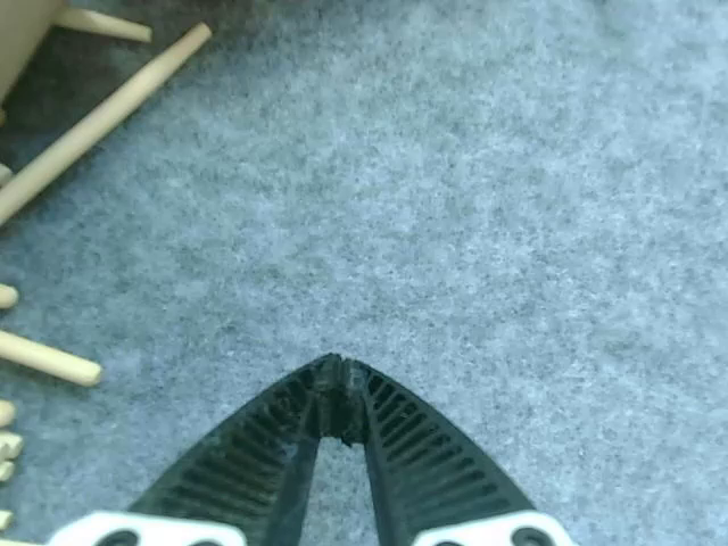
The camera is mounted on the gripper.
Q: How much distance separates the camera from the surface at (464,138) (centimeters)? No need to be exact.
A: approximately 15 cm
Q: Does the surface at (493,507) sit beyond the 15 cm mark from the camera?
A: no
Q: If I'm looking through this camera, how far away is the surface at (188,39) (centimeters)? No need to be exact.
A: approximately 14 cm
